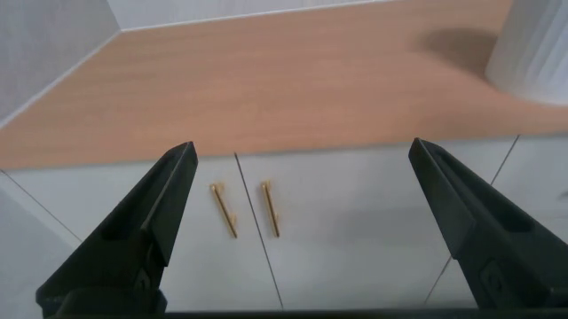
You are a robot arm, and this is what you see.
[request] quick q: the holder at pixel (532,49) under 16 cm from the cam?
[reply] nope
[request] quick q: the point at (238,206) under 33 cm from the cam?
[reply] nope
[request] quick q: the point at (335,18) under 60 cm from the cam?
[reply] nope
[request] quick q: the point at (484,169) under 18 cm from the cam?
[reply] nope
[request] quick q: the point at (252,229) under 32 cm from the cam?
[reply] nope
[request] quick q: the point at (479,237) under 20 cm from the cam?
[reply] yep
